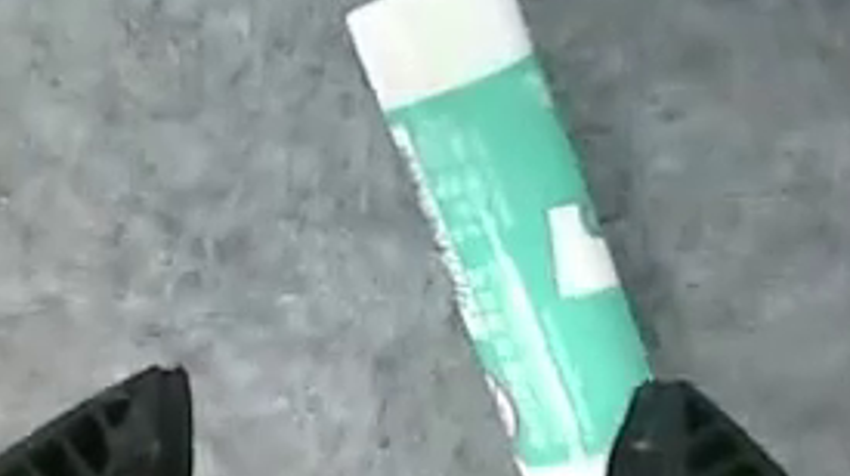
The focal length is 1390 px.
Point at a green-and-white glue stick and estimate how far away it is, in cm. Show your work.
Pixel: (446, 47)
Endpoints: (464, 323), (614, 266)
Size in the image = √((614 − 464)² + (323 − 266)²) = 160 px
Real size ≈ 1.9 cm
Depth = focal length × real size / size in the image = 1390 × 1.9 / 160 = 16.5 cm
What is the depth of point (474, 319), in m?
0.171
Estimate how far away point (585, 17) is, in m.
0.182
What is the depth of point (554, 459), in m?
0.169
